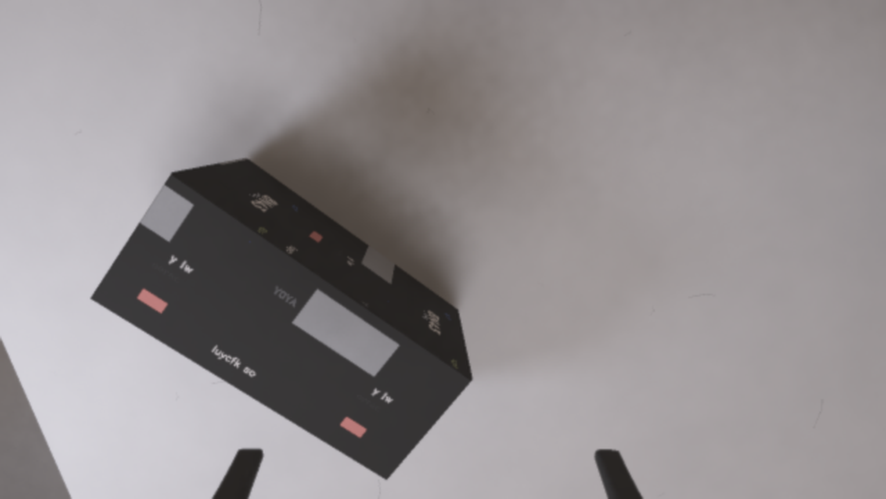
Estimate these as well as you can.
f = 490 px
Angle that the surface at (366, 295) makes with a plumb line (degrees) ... 0°
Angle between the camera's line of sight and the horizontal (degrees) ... 75°
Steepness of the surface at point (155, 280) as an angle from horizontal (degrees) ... 0°
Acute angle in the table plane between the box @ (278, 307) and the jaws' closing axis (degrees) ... 37°
